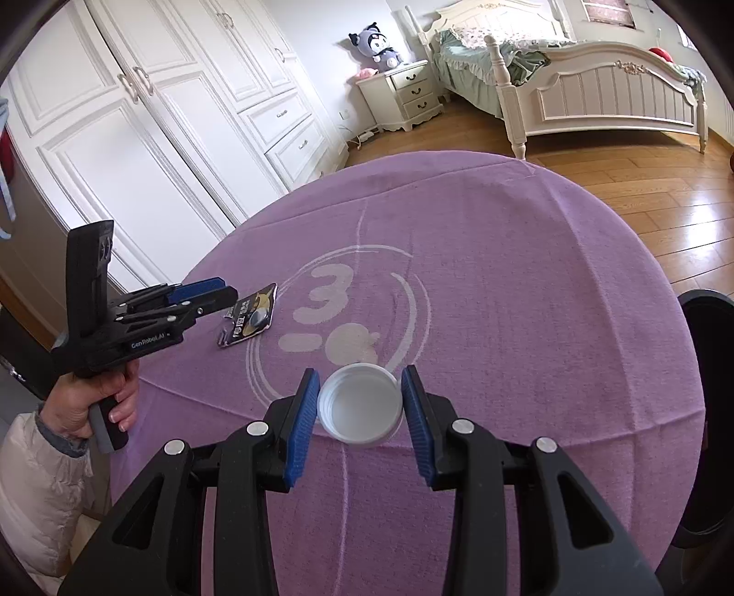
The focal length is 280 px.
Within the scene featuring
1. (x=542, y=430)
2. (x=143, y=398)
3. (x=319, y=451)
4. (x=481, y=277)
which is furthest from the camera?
(x=143, y=398)

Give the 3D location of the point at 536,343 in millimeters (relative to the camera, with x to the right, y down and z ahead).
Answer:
(89, 19, 123)

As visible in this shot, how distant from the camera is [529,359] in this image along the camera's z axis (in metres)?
0.120

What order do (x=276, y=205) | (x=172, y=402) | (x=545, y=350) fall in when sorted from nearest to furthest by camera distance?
(x=545, y=350), (x=172, y=402), (x=276, y=205)

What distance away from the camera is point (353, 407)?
114 mm

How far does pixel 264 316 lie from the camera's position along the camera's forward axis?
23.8 cm

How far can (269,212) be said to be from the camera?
386mm

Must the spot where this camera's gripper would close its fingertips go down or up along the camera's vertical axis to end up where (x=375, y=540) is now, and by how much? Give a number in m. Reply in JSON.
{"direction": "down", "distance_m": 0.071}

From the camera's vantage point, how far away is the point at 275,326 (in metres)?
0.224

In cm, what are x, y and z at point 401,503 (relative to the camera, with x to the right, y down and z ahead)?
(1.9, 9.0, 10.5)

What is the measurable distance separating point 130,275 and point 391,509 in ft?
2.328

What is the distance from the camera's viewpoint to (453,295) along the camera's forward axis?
0.547 feet

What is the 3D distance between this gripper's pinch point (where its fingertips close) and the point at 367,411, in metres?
0.019

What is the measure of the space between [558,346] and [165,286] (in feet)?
1.063

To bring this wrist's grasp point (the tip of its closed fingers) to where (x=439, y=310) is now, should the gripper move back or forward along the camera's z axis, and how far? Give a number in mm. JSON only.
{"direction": "forward", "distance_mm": 36}

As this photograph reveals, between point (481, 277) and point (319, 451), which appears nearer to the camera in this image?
point (319, 451)

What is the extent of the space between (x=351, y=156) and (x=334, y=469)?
2.486m

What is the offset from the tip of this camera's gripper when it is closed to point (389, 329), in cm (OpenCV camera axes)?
(1.7, -2.2, 4.4)

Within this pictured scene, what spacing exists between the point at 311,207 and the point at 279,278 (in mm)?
120

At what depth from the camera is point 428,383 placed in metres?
0.139

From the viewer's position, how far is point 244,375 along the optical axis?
0.204 m

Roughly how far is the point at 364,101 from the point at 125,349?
9.360 ft

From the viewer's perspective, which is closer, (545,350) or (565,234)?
(545,350)

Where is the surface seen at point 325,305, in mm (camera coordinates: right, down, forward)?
(-26, -1, 213)

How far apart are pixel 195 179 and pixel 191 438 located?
835mm

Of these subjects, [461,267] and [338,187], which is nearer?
[461,267]

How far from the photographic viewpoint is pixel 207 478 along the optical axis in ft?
0.205
